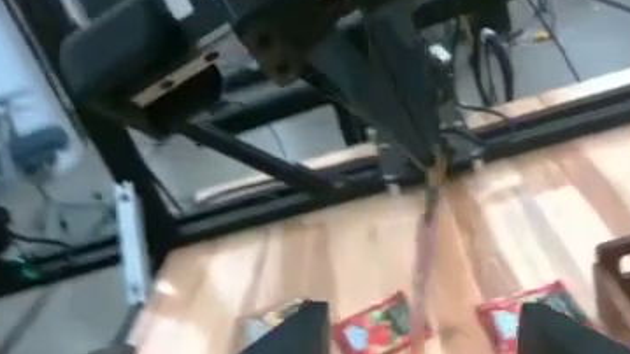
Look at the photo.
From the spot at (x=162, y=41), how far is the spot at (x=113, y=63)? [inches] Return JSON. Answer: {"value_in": 0.7}
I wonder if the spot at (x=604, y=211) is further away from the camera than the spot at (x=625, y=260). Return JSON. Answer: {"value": true}
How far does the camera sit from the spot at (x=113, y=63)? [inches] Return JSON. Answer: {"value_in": 7.8}
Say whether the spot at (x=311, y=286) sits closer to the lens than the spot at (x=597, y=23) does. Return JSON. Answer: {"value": true}
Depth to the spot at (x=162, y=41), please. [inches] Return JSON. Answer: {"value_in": 7.8}
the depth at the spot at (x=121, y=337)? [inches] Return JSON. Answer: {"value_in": 24.1}
